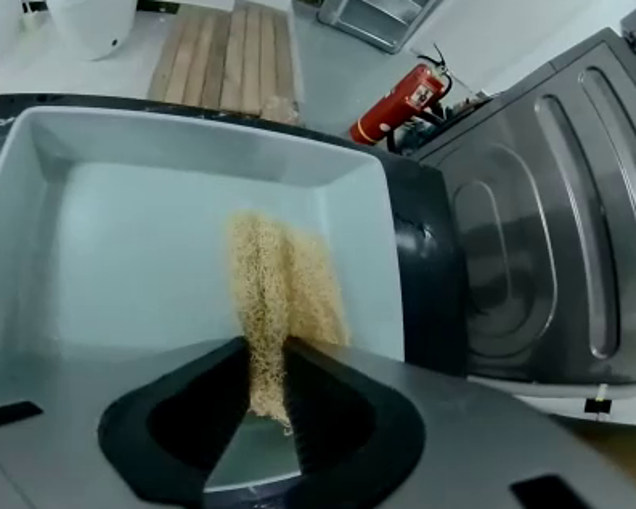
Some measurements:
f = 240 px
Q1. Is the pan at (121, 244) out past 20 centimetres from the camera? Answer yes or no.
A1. no

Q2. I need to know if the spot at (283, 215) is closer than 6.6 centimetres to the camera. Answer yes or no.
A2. no

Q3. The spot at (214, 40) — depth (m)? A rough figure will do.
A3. 0.94

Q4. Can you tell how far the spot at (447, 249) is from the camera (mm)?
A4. 235

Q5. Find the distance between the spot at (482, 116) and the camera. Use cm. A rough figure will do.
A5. 42

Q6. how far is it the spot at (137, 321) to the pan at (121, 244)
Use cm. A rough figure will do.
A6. 4

